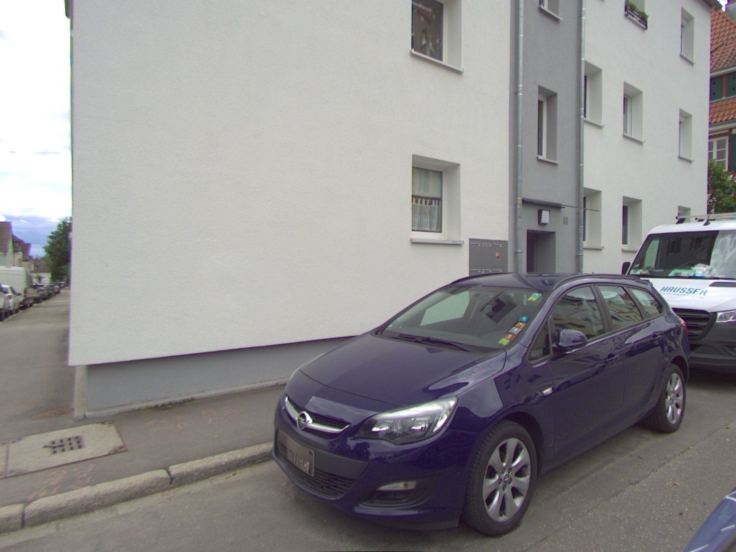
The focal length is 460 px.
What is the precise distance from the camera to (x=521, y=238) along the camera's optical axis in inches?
327

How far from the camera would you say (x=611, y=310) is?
3.81m

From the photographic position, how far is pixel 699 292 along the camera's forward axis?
5935 millimetres

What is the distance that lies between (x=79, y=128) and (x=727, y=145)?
24.7 metres

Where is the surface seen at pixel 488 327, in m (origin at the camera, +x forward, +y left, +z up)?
(4.55, -1.22, -0.50)

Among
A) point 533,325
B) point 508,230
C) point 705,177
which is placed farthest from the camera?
point 705,177

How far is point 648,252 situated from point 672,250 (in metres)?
0.75

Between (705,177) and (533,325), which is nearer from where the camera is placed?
(533,325)

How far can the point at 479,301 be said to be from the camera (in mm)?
4824

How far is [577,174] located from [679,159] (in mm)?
5457

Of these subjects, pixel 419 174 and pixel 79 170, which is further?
pixel 419 174

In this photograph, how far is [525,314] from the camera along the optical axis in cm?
332

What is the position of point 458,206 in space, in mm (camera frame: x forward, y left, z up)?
(7617, -1533, 1116)

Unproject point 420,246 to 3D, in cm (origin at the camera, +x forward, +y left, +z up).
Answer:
(703, -82, 43)

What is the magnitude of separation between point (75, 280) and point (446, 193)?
219 inches

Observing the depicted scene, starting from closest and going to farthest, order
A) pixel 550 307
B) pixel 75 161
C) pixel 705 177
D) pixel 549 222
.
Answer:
pixel 550 307 < pixel 75 161 < pixel 549 222 < pixel 705 177

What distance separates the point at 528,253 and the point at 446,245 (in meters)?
2.21

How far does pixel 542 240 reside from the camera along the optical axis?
955 centimetres

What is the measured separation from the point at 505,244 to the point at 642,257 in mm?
2225

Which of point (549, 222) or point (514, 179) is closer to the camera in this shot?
point (514, 179)

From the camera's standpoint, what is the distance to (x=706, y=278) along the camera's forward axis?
20.4ft

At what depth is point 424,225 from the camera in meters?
7.61

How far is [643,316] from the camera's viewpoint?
4257 mm
